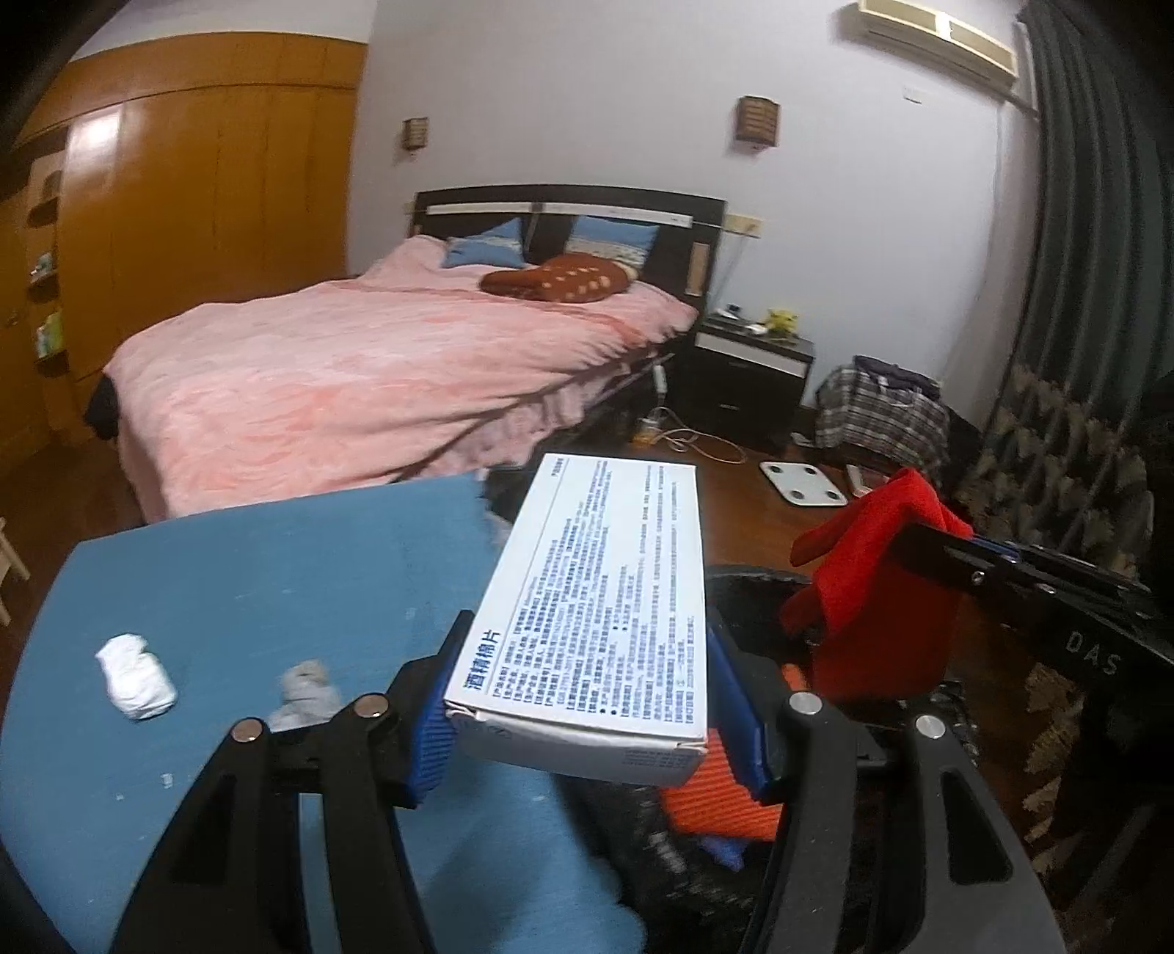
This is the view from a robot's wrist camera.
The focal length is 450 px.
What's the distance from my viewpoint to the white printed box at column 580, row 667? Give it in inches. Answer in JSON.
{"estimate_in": 3.6}

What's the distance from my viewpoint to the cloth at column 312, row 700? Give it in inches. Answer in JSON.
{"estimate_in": 8.8}

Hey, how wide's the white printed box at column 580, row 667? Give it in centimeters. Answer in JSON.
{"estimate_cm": 5.3}

